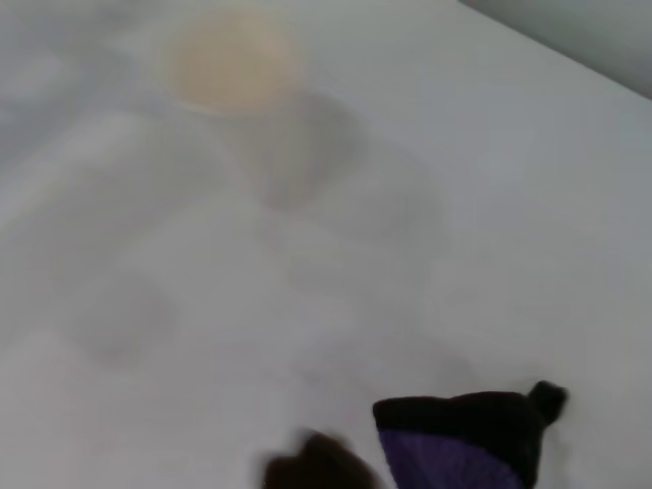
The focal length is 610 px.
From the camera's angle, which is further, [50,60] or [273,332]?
[50,60]

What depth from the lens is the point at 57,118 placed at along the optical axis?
1.424ft

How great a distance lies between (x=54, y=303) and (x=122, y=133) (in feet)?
0.42

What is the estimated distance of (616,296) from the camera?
326 mm

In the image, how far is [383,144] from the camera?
0.40 meters

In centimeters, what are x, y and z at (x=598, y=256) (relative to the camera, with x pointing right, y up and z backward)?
(14.5, -0.6, -34.0)

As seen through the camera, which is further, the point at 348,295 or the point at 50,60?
the point at 50,60

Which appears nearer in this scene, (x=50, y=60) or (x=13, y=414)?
(x=13, y=414)

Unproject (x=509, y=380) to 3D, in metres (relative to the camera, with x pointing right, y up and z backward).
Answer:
(0.087, -0.067, -0.307)

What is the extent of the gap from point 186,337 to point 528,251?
0.19 m

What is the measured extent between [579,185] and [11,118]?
0.38m

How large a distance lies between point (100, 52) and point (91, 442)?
0.971 ft

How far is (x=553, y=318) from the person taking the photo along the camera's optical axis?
0.32 meters

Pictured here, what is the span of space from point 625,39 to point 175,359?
1.170 feet

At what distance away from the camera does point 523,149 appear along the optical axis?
0.38m

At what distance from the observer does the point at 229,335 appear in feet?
1.09

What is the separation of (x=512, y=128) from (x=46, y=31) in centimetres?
36.4

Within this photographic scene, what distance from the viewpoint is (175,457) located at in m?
0.30

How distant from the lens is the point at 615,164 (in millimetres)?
372

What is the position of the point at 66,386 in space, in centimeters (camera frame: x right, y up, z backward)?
(-13.9, -7.3, -32.5)

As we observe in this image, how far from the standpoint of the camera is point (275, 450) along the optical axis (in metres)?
0.30
